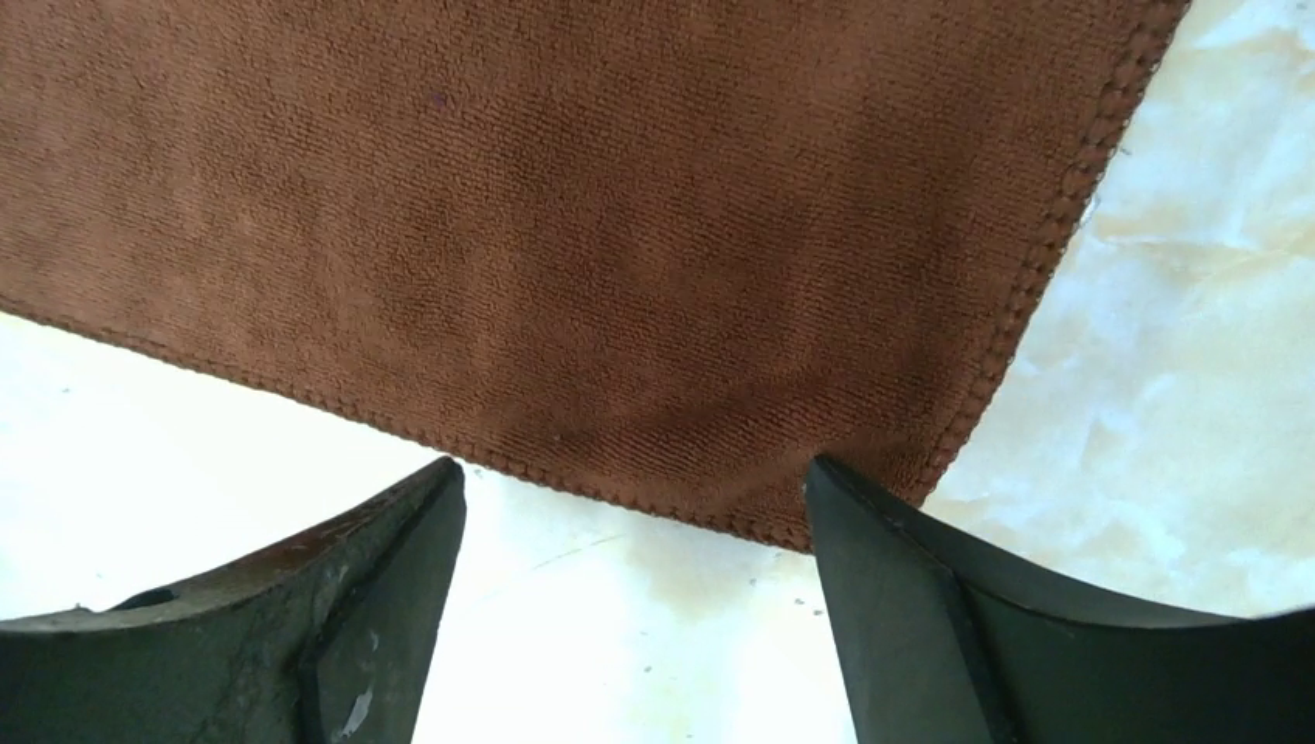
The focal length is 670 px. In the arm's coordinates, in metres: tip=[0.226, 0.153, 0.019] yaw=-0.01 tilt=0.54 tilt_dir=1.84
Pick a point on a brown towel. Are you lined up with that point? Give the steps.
Brown towel: pixel (631, 244)
Where the gripper would land: (644, 458)
Error right in the picture ≈ -0.002 m
Error up in the picture ≈ 0.049 m
Picture right, in the arm's axes = (cos(yaw), sin(yaw)) = (cos(-0.01), sin(-0.01)) = (1.000, -0.010)
Picture up, in the arm's axes = (-sin(yaw), cos(yaw)) = (0.010, 1.000)
Move = error right * picture right + error up * picture up = -0.002 * (1.000, -0.010) + 0.049 * (0.010, 1.000) = (-0.002, 0.049) m
Target = tip + move = (0.226, 0.153) + (-0.002, 0.049) = (0.224, 0.202) m
Length of the move = sqrt((-0.002)^2 + 0.049^2) = 0.049 m
Lined up (within 0.02 m)? 0.049 >= 0.02, so no
